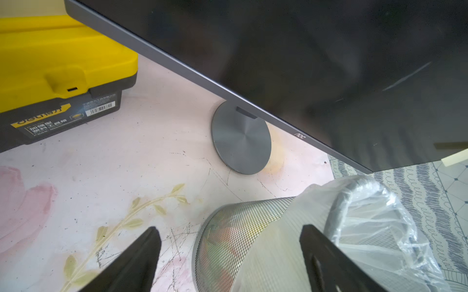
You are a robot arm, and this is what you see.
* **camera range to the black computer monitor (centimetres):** 18
